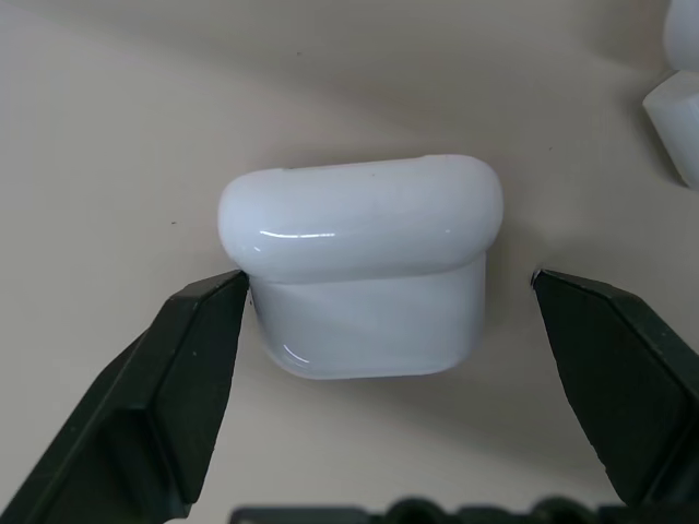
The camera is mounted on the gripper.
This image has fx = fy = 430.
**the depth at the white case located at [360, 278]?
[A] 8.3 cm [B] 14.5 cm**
A

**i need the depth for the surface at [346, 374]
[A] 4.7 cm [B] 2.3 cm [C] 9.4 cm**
C

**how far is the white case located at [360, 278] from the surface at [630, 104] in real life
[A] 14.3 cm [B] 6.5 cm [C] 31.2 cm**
B

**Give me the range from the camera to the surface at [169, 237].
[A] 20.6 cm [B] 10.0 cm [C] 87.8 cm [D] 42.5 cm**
B

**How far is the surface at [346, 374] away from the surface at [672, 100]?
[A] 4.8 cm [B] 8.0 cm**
B

